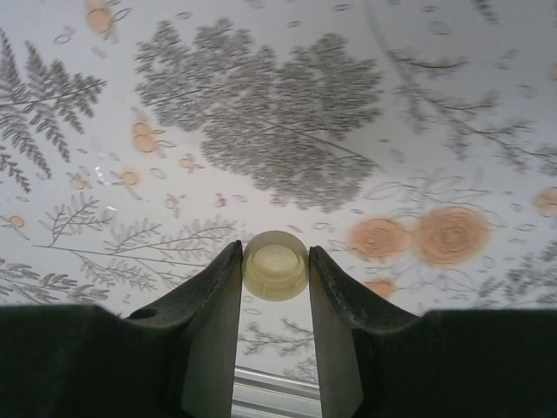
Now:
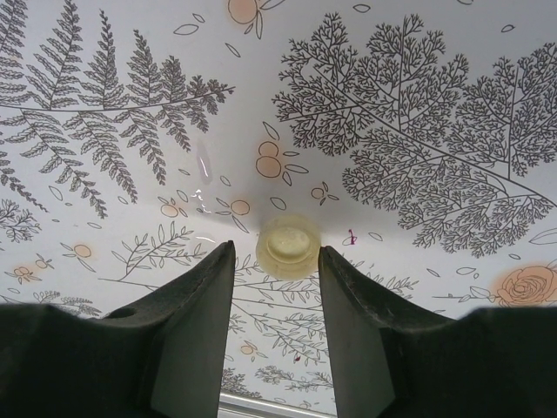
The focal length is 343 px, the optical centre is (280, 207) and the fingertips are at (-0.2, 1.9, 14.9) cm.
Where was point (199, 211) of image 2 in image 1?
[100, 183]
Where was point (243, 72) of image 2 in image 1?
[109, 69]
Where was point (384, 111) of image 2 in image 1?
[219, 93]
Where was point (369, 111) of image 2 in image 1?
[208, 94]
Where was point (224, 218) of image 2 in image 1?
[120, 188]
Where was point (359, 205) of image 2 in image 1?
[220, 171]
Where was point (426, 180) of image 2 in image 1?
[267, 148]
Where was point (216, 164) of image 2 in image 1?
[104, 143]
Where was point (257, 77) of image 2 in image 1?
[120, 72]
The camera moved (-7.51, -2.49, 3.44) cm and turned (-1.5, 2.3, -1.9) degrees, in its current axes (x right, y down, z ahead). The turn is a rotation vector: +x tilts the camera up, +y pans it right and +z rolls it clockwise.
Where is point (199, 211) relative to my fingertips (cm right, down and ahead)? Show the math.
Same point in image 1: (100, 183)
Lens distortion: small
Corrected for the turn = (100, 183) rotated by (1.5, -2.3, 1.9) degrees = (83, 167)
Disparity in x = 83 - 199 = -116 px
Pixels from centre = 83 - 280 = -197 px
Depth = (focal length * move right - pixels from centre * move ahead) / disparity = (343 * (-7.51) - (-197) * 3.44) / (-116) = (-2575.93 - (-677.68)) / (-116) = -1898.25 / (-116) = 16.4 cm
Right of the camera = (x - centre x) * depth / focal length = (199 - 280) * 16.4 / 343 = -3.9 cm
Down from the camera = (y - centre y) * depth / focal length = (211 - 207) * 16.4 / 343 = 0.2 cm
From the fingertips = (right, down, depth) - fingertips = (-3.9, 0.2, 16.4) - (-0.2, 1.9, 14.9) = (-3.7, -1.7, 1.5) cm
Is that point where the fingertips would close? no
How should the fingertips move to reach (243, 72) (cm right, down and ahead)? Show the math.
Same point in image 1: (109, 69)
Lens distortion: small
Corrected for the turn = (109, 69) rotated by (1.5, -2.3, 1.9) degrees = (94, 49)
Disparity in x = 94 - 243 = -149 px
Pixels from centre = 94 - 280 = -186 px
Depth = (focal length * move right - pixels from centre * move ahead) / disparity = (343 * (-7.51) - (-186) * 3.44) / (-149) = (-2575.93 - (-639.84)) / (-149) = -1936.09 / (-149) = 13.0 cm
Right of the camera = (x - centre x) * depth / focal length = (243 - 280) * 13.0 / 343 = -1.4 cm
Down from the camera = (y - centre y) * depth / focal length = (72 - 207) * 13.0 / 343 = -5.1 cm
From the fingertips = (right, down, depth) - fingertips = (-1.4, -5.1, 13.0) - (-0.2, 1.9, 14.9) = (-1.2, -7.0, -1.9) cm
Is that point where the fingertips would close? no
